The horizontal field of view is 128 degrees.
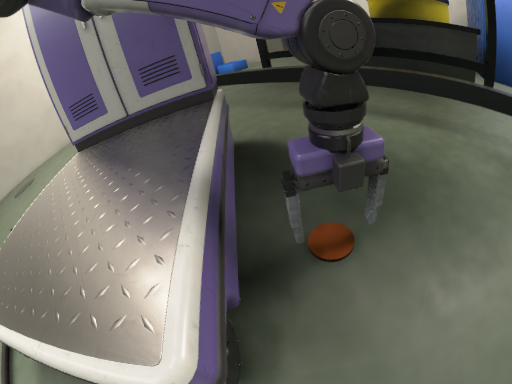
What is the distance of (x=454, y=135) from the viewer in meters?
0.528

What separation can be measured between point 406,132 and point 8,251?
1043mm

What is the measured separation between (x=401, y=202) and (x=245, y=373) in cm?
40.6

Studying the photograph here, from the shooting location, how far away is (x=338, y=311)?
27.4 cm

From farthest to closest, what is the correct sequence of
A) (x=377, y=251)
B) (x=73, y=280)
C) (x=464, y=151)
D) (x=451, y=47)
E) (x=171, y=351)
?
1. (x=451, y=47)
2. (x=464, y=151)
3. (x=377, y=251)
4. (x=73, y=280)
5. (x=171, y=351)

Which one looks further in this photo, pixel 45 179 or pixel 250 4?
pixel 45 179

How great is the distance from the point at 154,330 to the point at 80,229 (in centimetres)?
19.7

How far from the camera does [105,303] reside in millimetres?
140

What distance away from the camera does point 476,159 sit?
0.421 m

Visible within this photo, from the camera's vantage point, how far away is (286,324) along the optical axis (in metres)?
0.278

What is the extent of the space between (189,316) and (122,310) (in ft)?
0.183

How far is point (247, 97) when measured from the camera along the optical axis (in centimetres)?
123.2

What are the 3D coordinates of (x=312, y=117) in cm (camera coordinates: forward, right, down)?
(21.6, 5.7, -7.5)

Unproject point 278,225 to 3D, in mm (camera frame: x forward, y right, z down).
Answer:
(430, 43, 63)

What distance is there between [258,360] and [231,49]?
3.589m

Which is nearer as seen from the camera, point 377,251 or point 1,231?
point 377,251

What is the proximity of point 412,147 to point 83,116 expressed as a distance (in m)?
0.942

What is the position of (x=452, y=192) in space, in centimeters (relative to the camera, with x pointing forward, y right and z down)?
(37.0, 42.8, 0.1)

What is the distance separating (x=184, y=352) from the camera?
0.110 m

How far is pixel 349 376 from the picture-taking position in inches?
7.81

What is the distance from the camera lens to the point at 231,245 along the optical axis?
1.018 feet

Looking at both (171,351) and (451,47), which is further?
(451,47)

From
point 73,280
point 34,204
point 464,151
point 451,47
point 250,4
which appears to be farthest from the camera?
point 451,47
